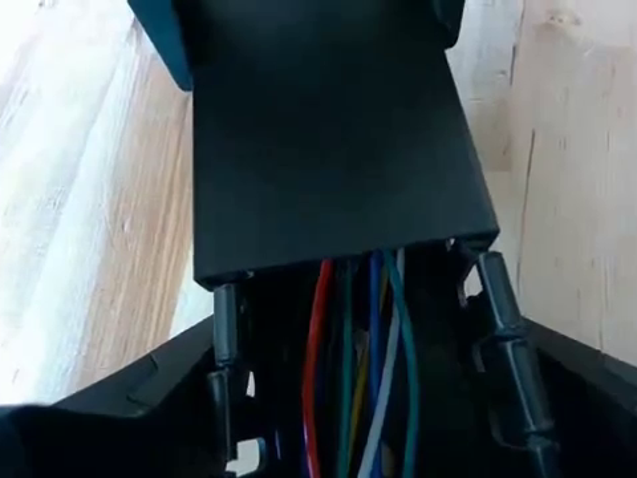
In this picture, how far from the camera is the wide flat black cover at 333,158?
A. 5.7 cm
B. 9.6 cm
=> B.
Give the range difference of the point at 11,182 relative to the point at 291,437.
A. 5.1 cm
B. 8.6 cm
=> B.
which is deeper the point at 147,244 or the point at 11,104
A. the point at 147,244
B. the point at 11,104
=> B.
Which is nearer to the camera, would you say: the point at 427,154 or the point at 595,413?
A. the point at 595,413
B. the point at 427,154
=> A.
Find the depth of the point at 226,321.
A. 13.6 cm
B. 8.0 cm
=> B.
